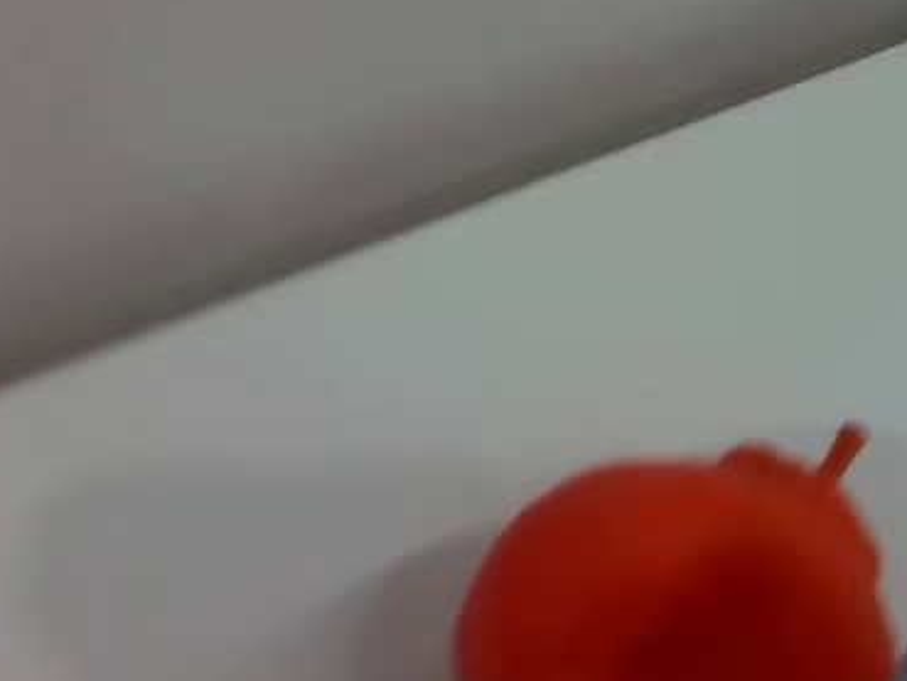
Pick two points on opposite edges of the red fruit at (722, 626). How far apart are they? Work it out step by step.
Physical span ~ 8.0 cm
Edge pixels: (455, 665), (883, 603)
Span in the image = sqrt((883 - 455)**2 + (665 - 603)**2) = 432 px
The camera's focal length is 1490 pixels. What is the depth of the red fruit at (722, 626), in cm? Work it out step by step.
Depth = focal length * physical span / span in the image = 1490 * 8.0 / 432 = 27.6 cm
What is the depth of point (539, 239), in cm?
37.0
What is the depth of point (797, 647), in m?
0.262
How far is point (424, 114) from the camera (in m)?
0.377
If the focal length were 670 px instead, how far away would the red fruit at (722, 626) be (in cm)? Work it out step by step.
Depth = focal length * physical span / span in the image = 670 * 8.0 / 432 = 12.4 cm
